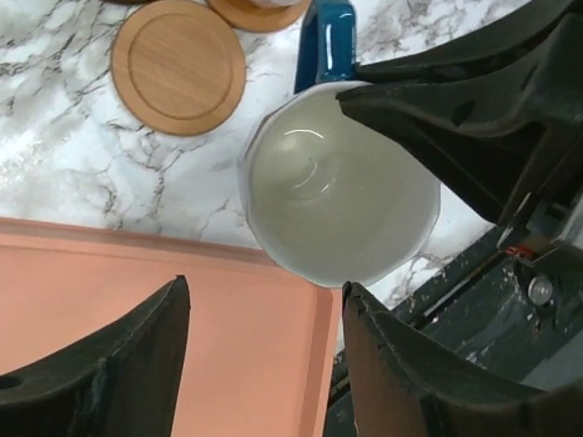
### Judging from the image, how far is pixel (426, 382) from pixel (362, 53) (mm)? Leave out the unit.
349

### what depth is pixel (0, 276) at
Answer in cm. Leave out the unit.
29.7

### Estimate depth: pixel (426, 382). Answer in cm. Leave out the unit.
7.4

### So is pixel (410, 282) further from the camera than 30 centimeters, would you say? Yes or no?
Yes

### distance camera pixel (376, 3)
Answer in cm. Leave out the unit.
38.6

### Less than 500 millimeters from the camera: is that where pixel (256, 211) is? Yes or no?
Yes

